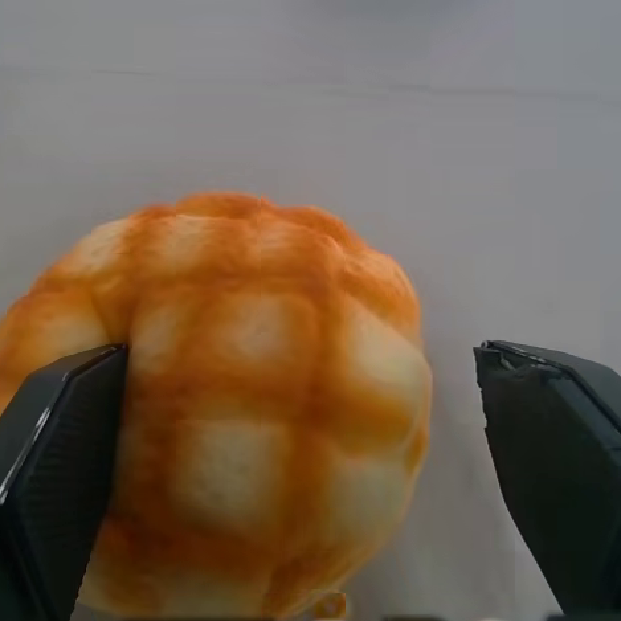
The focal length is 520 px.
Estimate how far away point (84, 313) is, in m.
0.093
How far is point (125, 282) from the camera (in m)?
0.094
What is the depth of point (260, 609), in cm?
7.7
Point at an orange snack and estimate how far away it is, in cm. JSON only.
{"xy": [221, 411], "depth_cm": 7.9}
